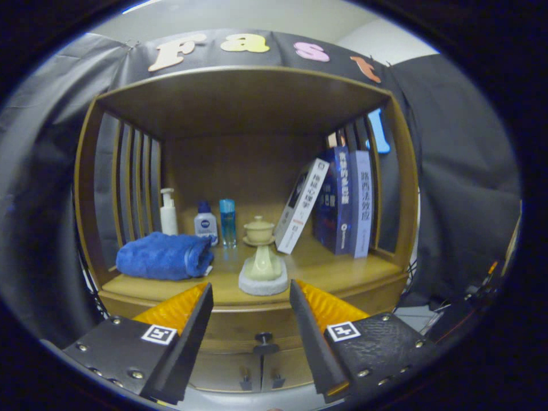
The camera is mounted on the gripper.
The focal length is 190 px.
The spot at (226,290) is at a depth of 0.24 m.
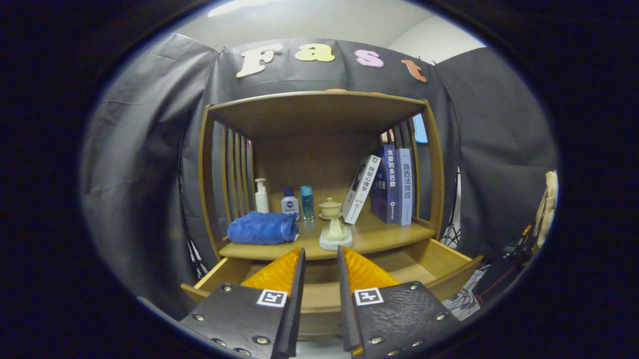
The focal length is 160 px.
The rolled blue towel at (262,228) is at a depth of 0.35 m.
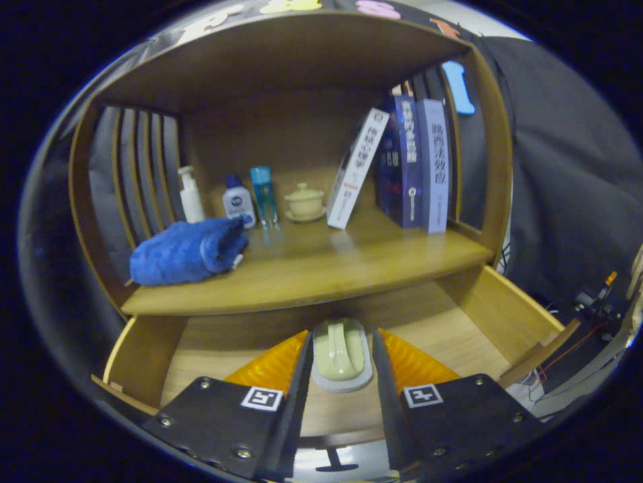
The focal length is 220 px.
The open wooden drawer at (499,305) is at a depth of 0.20 m.
